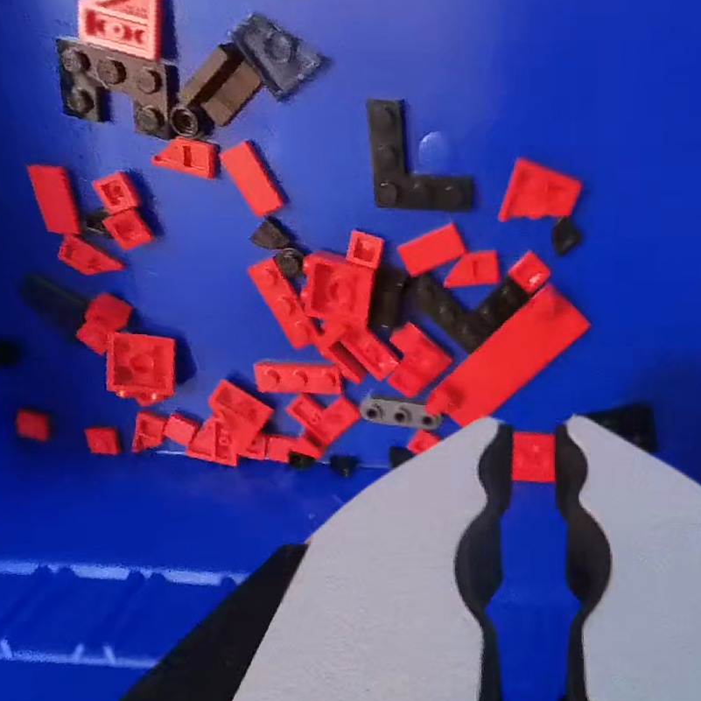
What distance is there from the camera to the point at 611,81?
16.5 centimetres

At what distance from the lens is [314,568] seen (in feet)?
0.30

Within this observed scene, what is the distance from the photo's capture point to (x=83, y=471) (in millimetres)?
235

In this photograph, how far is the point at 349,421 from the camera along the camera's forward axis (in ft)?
0.70

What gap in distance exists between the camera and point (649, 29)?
0.523ft

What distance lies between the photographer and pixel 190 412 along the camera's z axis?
230 millimetres

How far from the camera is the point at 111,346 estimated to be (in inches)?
8.60

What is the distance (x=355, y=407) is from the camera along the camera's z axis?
21.4 centimetres
